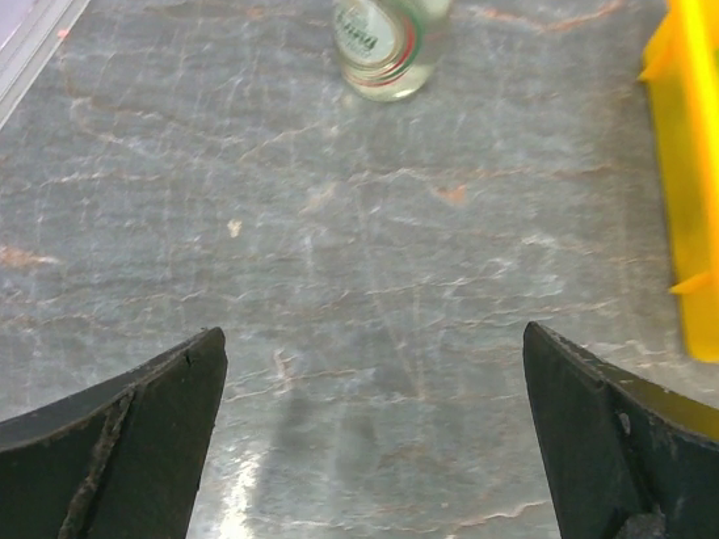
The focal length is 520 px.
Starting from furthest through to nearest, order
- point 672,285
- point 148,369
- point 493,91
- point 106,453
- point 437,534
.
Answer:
point 493,91 > point 672,285 > point 437,534 > point 148,369 > point 106,453

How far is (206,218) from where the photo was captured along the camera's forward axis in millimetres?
289

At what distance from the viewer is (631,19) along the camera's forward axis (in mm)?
362

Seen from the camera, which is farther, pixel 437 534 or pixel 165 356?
pixel 437 534

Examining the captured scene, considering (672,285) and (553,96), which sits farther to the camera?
(553,96)

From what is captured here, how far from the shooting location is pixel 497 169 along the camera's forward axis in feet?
1.018

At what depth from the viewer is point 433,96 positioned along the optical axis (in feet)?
1.075

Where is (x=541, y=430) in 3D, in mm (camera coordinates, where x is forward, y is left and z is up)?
(133, -48, -42)

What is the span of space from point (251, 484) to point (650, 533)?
200mm

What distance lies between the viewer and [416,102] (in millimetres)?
325

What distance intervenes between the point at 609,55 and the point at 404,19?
0.177 metres

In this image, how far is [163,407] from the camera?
10.7 cm

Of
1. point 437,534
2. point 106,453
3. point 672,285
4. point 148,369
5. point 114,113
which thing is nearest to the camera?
point 106,453

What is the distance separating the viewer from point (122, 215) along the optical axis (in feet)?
0.943

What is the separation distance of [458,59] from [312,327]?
0.671 ft

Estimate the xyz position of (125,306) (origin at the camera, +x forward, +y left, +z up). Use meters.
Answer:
(0.269, 0.121, -0.019)

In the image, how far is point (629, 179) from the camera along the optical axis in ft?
1.027

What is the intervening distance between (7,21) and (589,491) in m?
0.409

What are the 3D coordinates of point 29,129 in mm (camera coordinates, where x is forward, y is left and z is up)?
(304, 191, 81)

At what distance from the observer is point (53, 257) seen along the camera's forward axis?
0.908 feet

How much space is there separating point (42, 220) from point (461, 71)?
0.265m

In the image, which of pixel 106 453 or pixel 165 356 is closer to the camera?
pixel 106 453

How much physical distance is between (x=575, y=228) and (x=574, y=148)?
0.057 m
